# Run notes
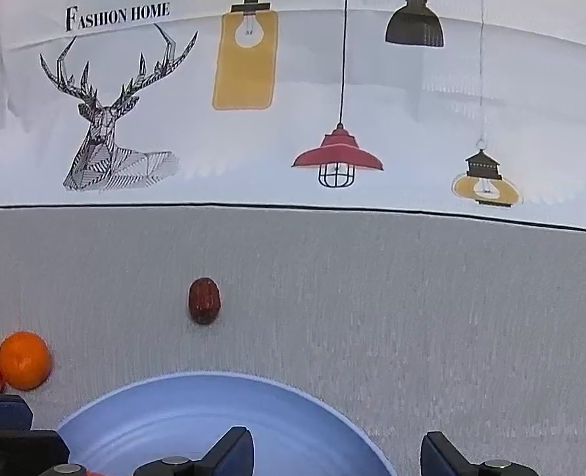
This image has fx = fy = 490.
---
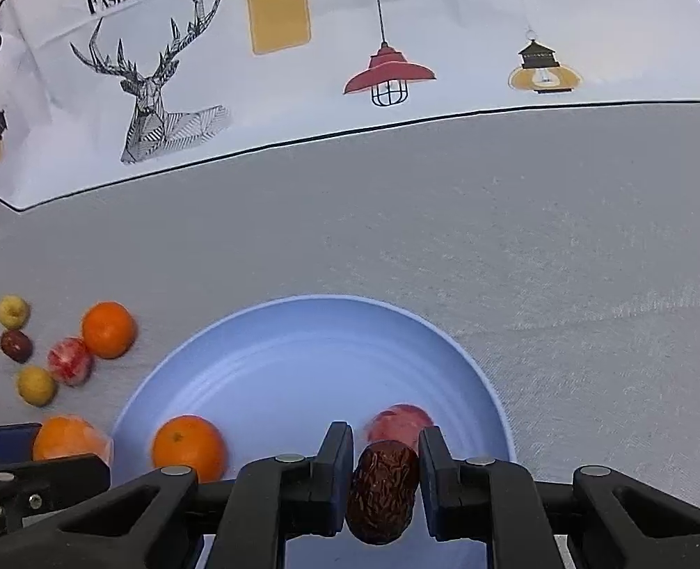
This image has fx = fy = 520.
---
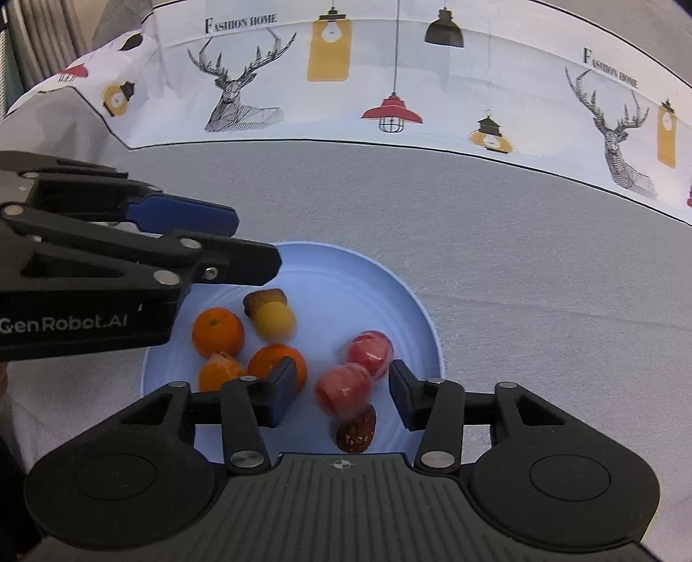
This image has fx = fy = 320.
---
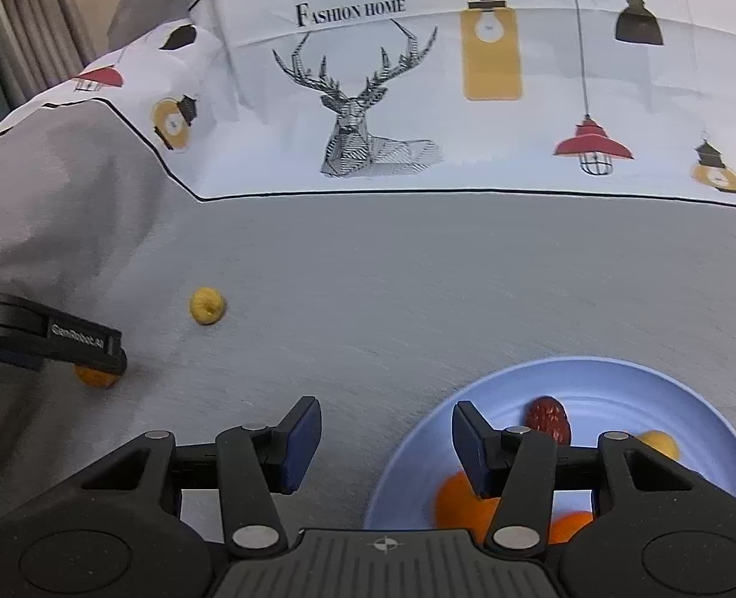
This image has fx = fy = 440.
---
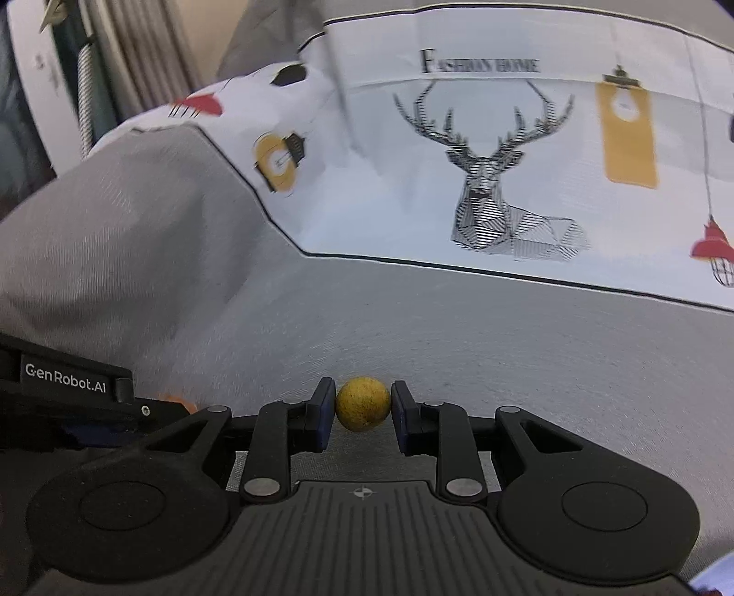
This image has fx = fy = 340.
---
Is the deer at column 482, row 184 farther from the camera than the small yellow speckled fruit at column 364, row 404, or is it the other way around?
the deer
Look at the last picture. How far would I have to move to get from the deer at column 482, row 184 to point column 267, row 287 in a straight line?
22.6 cm
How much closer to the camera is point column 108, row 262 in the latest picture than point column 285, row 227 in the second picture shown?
17.8 cm
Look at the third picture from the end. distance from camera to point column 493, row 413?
8.0 cm
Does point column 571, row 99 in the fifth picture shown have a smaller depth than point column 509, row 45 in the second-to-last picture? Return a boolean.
true
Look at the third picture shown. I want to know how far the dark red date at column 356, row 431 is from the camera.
17.4 cm
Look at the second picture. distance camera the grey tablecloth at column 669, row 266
26.3 cm
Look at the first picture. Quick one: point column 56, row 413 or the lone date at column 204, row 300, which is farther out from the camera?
the lone date at column 204, row 300
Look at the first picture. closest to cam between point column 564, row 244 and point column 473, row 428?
point column 473, row 428
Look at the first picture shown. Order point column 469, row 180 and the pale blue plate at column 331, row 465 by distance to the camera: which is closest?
the pale blue plate at column 331, row 465
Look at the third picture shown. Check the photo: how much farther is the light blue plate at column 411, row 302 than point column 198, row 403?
13.2 cm
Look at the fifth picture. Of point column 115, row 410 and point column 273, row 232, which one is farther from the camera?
point column 273, row 232
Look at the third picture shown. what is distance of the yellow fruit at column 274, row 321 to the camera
21.5 cm
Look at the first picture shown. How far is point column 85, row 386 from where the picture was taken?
27.7 cm
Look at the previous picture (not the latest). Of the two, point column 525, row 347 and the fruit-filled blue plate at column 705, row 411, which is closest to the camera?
the fruit-filled blue plate at column 705, row 411
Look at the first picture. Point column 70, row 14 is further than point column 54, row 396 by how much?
22.6 cm
